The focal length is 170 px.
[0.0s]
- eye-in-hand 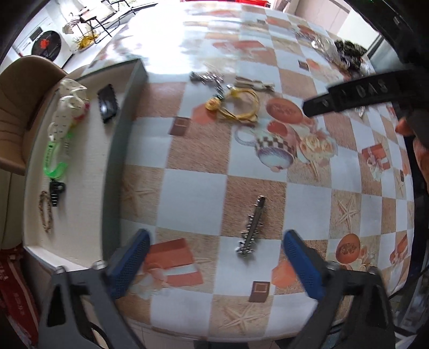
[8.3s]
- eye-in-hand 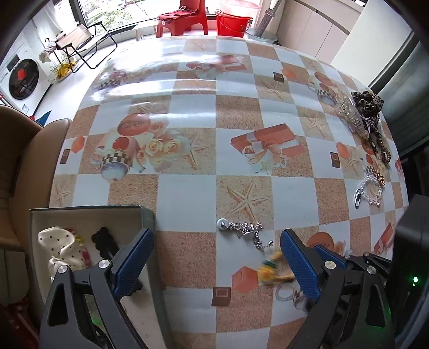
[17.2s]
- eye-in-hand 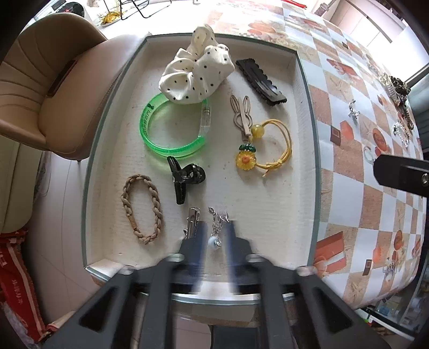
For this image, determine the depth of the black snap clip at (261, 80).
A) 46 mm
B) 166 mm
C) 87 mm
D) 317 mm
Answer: B
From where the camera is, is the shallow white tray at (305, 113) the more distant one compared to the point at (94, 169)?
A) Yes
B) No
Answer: A
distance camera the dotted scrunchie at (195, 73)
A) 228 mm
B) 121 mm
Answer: B
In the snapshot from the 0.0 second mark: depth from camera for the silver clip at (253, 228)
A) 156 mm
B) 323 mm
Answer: A
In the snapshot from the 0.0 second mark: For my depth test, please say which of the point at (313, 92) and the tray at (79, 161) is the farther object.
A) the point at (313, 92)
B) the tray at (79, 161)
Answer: A
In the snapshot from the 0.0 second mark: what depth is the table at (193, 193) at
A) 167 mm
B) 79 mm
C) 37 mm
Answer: A
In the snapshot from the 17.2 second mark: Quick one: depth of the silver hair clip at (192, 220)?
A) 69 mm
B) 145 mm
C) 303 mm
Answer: B
